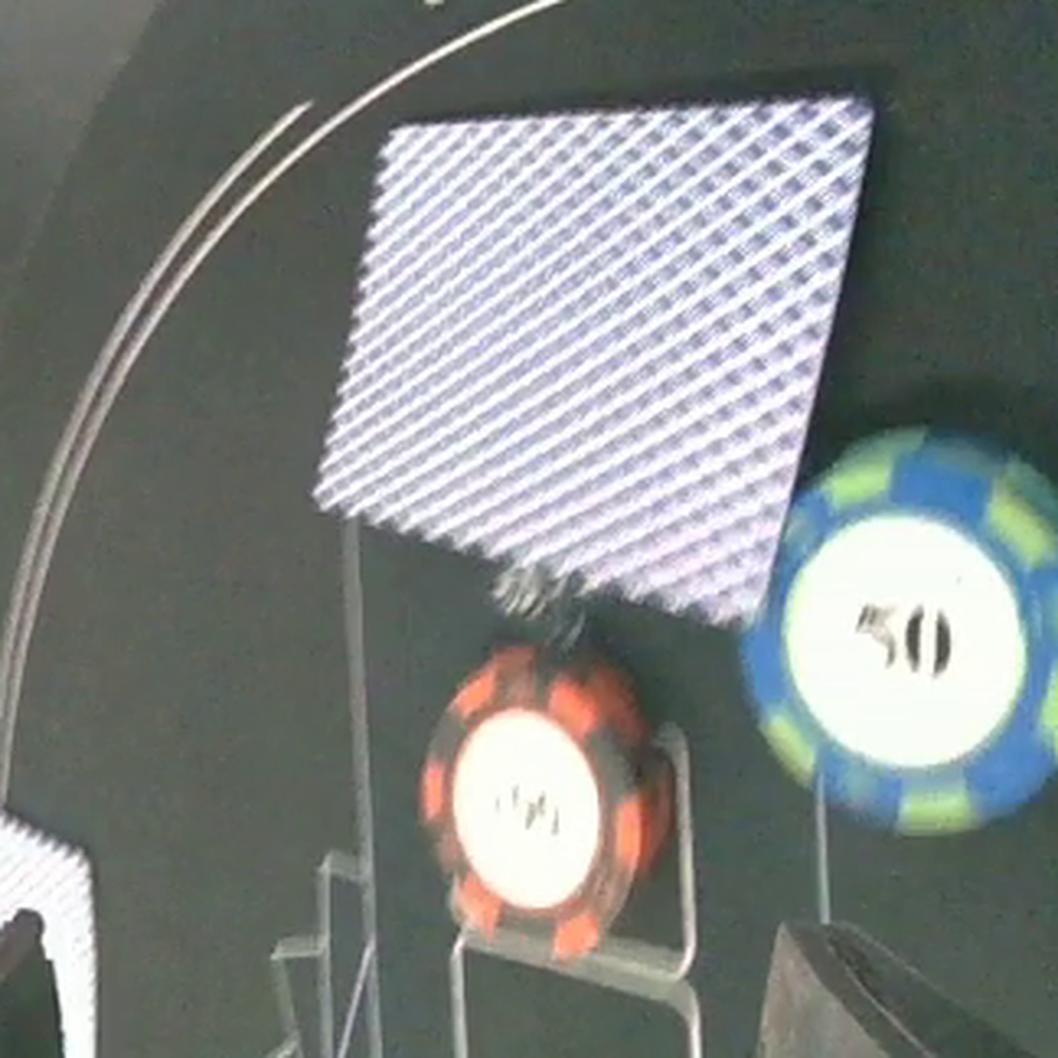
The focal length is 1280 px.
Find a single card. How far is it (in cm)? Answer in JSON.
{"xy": [602, 347], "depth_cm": 17.7}
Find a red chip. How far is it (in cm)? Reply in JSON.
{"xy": [546, 795], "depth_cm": 18.0}
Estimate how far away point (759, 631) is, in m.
0.154
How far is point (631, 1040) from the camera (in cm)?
18.3
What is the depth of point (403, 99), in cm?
20.9
